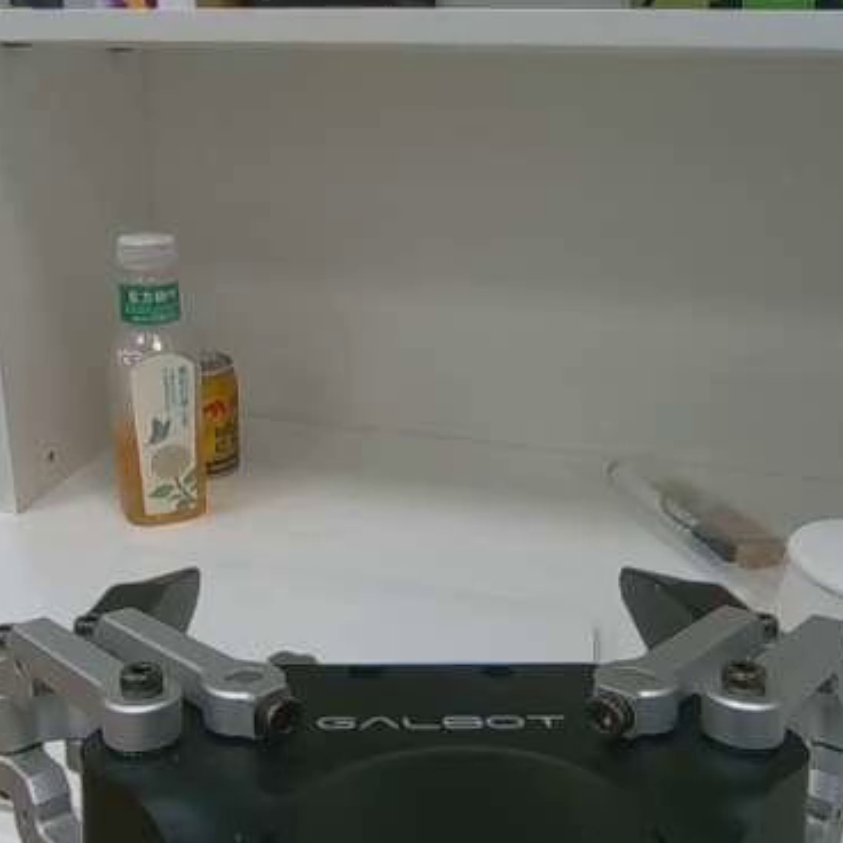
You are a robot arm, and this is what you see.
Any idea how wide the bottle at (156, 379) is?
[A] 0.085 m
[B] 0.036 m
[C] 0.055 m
C
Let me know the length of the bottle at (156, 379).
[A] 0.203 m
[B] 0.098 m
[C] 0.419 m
A
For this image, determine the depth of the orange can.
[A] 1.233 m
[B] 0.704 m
B
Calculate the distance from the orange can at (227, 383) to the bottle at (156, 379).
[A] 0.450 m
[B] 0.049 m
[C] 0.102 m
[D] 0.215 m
C
